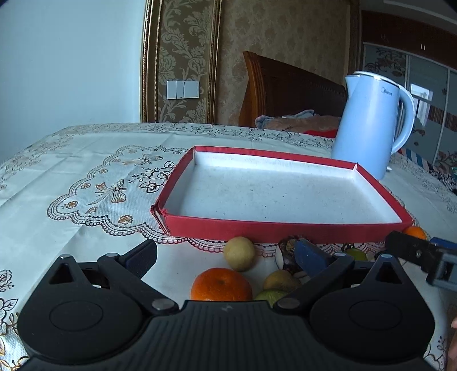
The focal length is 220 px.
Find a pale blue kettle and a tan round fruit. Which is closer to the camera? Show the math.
Pale blue kettle: at (365, 135), depth ≈ 38.1 cm
Tan round fruit: at (238, 250), depth ≈ 17.8 cm
Compare the depths: 17.8 < 38.1
Closer: tan round fruit
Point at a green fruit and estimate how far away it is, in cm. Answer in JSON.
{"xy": [265, 294], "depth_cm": 13.3}
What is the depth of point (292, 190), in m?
0.31
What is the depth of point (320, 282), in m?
0.07
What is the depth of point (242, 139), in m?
0.53
